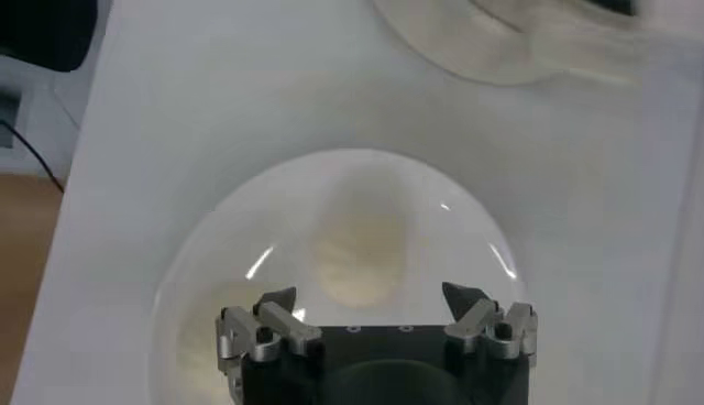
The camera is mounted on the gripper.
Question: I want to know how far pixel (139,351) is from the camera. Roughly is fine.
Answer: Roughly 27 centimeters

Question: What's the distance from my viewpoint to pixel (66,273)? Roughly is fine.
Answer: Roughly 26 centimeters

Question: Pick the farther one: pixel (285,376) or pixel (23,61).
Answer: Pixel (23,61)

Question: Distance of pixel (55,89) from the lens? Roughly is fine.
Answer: Roughly 70 centimeters

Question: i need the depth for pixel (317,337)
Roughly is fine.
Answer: Roughly 15 centimeters

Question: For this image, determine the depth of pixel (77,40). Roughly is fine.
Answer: Roughly 69 centimeters

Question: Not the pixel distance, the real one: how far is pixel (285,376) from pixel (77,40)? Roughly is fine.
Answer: Roughly 85 centimeters

